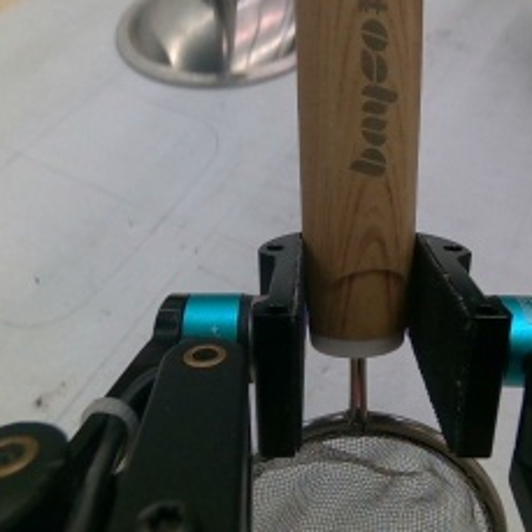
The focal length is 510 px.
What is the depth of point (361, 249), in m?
0.082
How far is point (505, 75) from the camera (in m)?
0.306
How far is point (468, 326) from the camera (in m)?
0.071
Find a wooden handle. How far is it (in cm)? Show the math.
Pixel: (361, 31)
Edge pixels: (300, 166), (417, 166)
Apparent size = 417 − 300 = 117 px
Real size ≈ 2.0 cm
Distance = focal length × real size ÷ apparent size = 510 × 2.0 ÷ 117 = 8.7 cm
